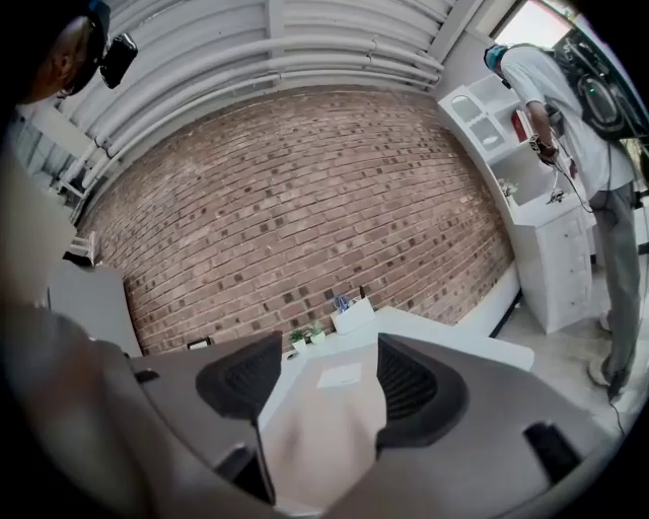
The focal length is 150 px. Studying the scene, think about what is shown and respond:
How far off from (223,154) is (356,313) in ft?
3.899

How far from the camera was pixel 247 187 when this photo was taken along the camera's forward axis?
29.04 inches

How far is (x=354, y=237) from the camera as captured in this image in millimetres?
773

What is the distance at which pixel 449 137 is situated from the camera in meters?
1.068

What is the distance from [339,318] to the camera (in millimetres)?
614

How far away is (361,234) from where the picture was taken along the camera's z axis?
30.73 inches

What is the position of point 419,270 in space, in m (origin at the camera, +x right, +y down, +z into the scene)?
(0.520, 0.060, 0.801)

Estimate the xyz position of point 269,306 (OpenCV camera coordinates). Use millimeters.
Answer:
(-275, 220, 676)

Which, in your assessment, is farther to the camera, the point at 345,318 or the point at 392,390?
the point at 345,318

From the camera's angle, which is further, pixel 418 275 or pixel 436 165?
pixel 436 165

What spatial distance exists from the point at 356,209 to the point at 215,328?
0.955 m

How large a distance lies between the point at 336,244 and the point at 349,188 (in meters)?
0.342

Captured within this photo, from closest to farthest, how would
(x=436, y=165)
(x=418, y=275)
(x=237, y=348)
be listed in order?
(x=237, y=348)
(x=418, y=275)
(x=436, y=165)

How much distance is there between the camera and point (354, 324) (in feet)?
2.009

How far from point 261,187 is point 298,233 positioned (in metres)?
0.343

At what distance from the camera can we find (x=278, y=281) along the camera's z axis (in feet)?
2.286

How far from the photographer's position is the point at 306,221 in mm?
752

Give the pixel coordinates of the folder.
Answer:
(326, 431)
